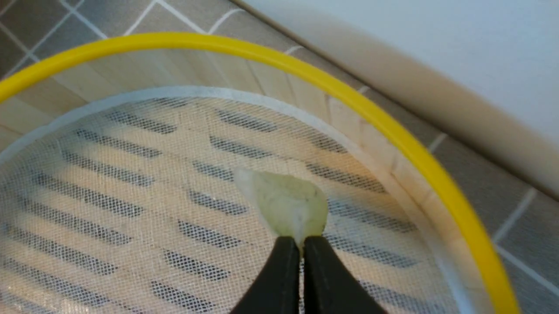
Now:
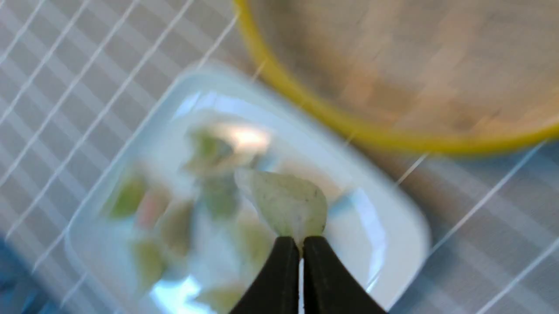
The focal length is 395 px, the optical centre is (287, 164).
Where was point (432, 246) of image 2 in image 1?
out of view
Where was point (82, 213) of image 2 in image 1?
out of view
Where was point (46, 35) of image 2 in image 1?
out of view
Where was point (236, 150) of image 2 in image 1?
out of view
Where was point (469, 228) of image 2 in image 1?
out of view
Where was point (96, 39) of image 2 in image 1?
out of view
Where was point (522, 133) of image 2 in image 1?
out of view
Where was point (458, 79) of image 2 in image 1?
out of view
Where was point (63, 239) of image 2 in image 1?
out of view
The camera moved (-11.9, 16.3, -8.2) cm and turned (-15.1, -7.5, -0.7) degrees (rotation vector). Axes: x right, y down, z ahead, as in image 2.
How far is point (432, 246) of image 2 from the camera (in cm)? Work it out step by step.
Same point in image 1: out of view, so can't triangulate
Depth by eye ≈ 27.6 cm
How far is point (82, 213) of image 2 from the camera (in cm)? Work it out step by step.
Same point in image 1: out of view, so can't triangulate
Depth by eye ≈ 37.2 cm
